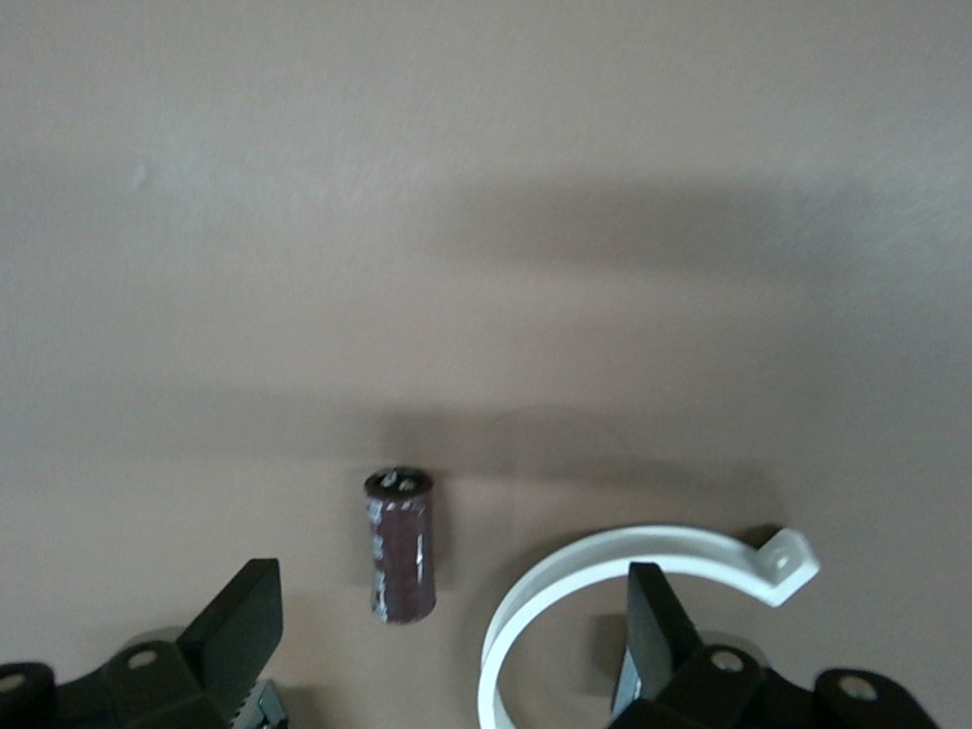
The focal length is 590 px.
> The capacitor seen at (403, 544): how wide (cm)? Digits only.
2.6
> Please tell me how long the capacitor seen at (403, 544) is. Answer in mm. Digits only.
67
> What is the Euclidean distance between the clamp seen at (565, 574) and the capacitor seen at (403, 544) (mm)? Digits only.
71
